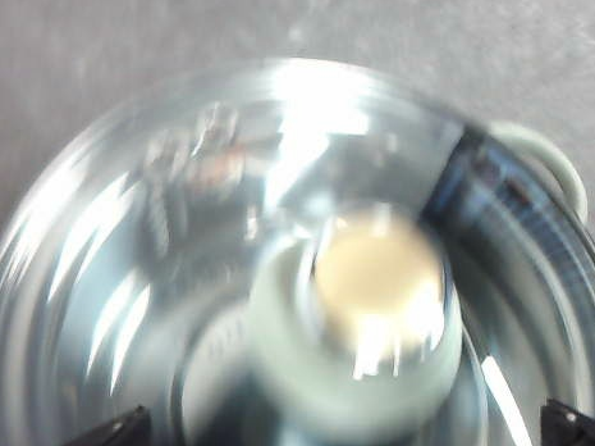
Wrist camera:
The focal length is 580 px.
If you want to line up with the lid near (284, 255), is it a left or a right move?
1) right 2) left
2
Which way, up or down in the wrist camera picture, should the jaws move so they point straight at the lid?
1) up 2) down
1
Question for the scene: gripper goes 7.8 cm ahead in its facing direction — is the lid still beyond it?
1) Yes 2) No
2
